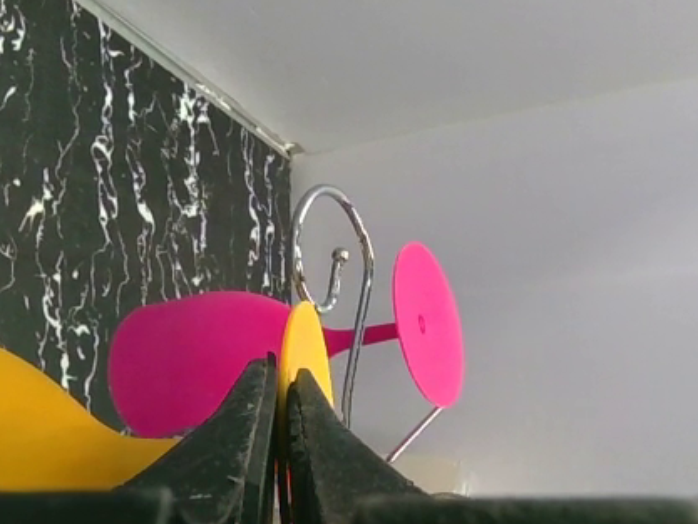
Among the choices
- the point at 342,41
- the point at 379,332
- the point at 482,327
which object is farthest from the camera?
the point at 482,327

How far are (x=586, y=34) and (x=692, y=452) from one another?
1.552 ft

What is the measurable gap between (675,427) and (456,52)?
1.605 feet

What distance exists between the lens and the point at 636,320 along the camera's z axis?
78.9 centimetres

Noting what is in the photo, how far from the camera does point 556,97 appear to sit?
891mm

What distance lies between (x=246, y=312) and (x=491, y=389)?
0.572m

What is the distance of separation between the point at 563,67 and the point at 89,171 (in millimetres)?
569

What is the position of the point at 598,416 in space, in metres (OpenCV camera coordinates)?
(0.289, 0.180, 0.779)

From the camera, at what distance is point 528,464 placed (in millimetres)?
798

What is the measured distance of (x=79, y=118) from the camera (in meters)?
0.576

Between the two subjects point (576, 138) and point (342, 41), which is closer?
point (342, 41)

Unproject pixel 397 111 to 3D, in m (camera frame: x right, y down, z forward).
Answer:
(0.064, -0.205, 0.918)

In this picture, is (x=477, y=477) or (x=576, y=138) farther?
(x=576, y=138)

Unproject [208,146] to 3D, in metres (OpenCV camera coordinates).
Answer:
(-0.168, -0.137, 0.774)

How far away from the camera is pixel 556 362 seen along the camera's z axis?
0.815 meters

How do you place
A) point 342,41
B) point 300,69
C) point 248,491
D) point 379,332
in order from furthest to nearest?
point 300,69 → point 342,41 → point 379,332 → point 248,491

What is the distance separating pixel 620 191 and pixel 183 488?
844mm

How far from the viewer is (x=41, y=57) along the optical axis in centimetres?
54.3

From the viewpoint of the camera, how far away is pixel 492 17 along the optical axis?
28.80 inches

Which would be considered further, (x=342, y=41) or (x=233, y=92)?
(x=233, y=92)

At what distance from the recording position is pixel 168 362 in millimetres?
326

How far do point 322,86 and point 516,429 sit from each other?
0.492 meters

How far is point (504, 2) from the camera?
2.323 feet
